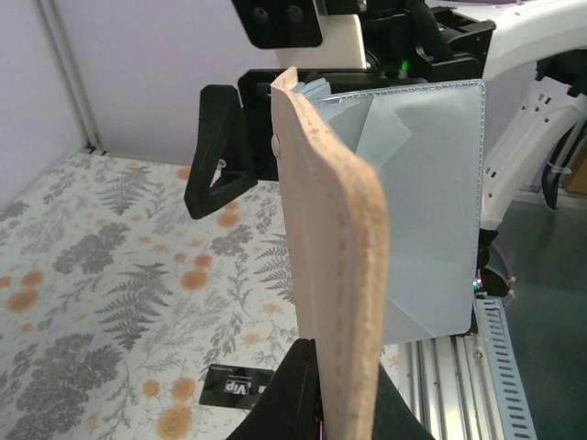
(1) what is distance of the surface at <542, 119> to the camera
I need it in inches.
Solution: approx. 17 inches
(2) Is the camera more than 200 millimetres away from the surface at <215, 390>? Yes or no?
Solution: yes
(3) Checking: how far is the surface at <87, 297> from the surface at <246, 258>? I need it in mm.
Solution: approx. 238 millimetres
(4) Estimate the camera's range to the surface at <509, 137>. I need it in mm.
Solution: approx. 476 millimetres
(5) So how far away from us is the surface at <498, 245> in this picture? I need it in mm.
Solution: approx. 699 millimetres
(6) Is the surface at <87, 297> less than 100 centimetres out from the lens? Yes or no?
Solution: yes
